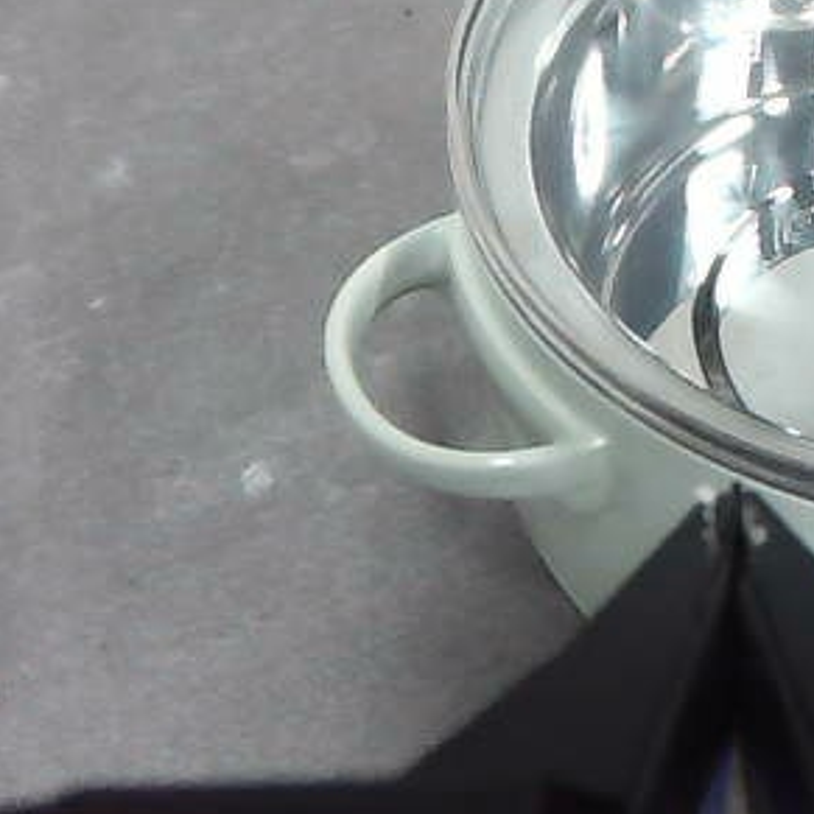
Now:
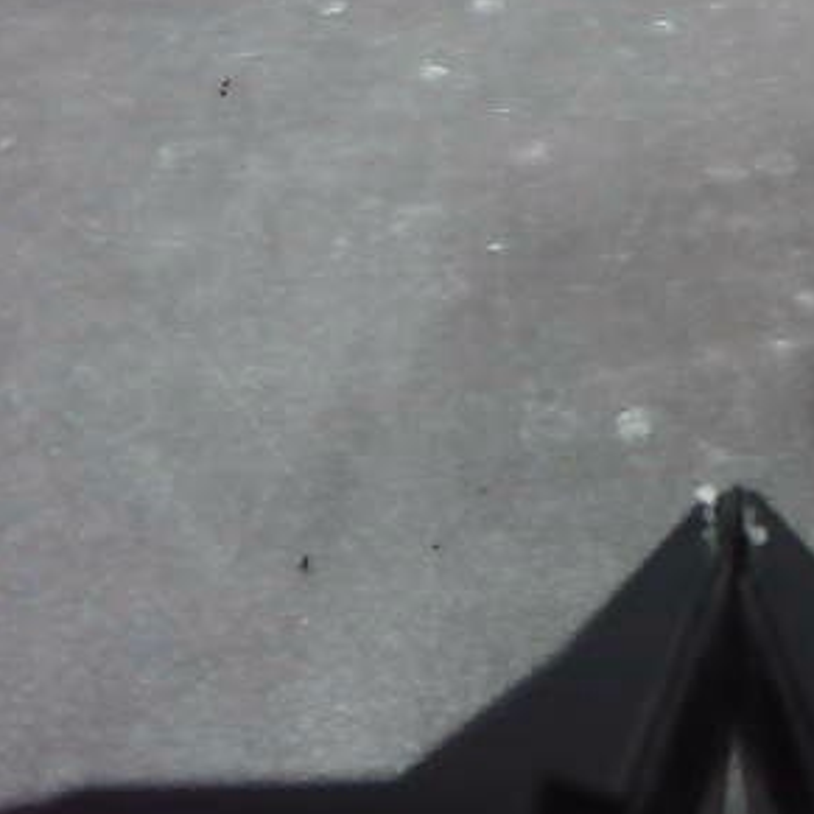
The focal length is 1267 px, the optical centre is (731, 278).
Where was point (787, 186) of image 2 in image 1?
[369, 164]
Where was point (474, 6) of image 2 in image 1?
out of view
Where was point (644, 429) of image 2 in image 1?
[267, 480]
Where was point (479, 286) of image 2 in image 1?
[91, 355]
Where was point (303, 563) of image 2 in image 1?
out of view
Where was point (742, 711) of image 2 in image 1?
on the gripper
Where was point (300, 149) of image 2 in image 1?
out of view
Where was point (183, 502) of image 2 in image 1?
out of view
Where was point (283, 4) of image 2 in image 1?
out of view
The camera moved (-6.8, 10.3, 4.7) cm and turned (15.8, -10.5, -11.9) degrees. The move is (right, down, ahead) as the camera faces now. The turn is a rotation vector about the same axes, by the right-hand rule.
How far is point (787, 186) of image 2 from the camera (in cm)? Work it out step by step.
Match in image 1: (369, 164)
Lens distortion: small
Corrected for the turn = (369, 164) rotated by (-15.8, 10.5, 11.9) degrees = (603, 466)
Shift in y = 466 - 186 = 280 px
Pixels from centre = 466 - 278 = 188 px
Depth = (focal length * move down - pixels from centre * move ahead) / shift = (1267 * 10.3 - 188 * 4.7) / 280 = (13050.1 - 883.6) / 280 = 12166.5 / 280 = 43.5 cm
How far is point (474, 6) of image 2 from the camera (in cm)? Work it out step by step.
Match in image 1: out of view, so can't triangulate
Depth: about 56.2 cm
